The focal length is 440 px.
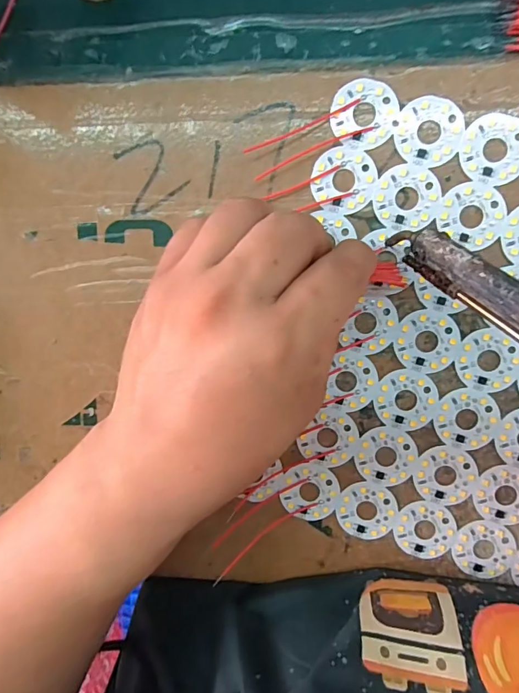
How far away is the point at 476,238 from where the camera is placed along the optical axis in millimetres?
198

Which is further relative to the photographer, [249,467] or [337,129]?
[337,129]

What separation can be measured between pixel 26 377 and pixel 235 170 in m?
0.157

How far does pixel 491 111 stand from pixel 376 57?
58mm

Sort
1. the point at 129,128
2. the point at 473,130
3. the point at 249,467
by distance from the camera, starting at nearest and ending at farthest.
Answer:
1. the point at 249,467
2. the point at 473,130
3. the point at 129,128

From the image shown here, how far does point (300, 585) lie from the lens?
9.20 inches

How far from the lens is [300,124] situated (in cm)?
20.2

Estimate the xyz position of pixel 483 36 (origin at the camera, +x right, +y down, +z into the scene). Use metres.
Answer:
(0.101, -0.140, 0.189)

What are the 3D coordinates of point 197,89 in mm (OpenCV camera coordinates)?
(-29, -124, 205)

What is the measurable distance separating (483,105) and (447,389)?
132 millimetres

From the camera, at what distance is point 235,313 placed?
139mm

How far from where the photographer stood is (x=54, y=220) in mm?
225

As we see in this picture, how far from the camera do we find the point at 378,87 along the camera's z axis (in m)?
0.194

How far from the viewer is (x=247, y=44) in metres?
0.203

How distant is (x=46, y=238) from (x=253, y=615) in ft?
0.714

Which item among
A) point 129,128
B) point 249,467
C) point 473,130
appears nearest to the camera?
point 249,467

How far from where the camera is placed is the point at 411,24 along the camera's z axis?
7.56 inches

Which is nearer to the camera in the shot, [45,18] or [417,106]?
[417,106]

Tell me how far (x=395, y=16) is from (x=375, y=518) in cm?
24.2

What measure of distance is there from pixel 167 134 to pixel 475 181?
148 mm

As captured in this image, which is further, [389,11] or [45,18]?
[45,18]

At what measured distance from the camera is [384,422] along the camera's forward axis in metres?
0.219

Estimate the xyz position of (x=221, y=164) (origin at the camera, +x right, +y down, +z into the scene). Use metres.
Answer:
(-0.018, -0.089, 0.210)
